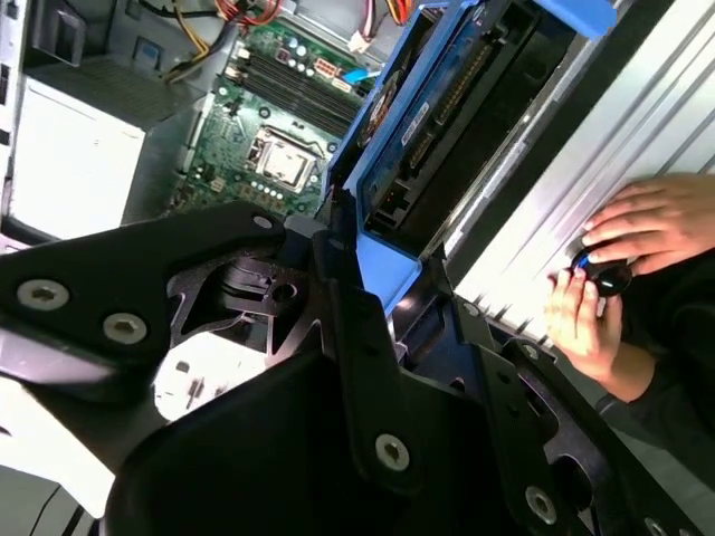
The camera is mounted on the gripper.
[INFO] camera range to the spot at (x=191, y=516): 5cm.
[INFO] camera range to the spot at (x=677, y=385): 57cm.
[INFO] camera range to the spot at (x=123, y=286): 7cm.
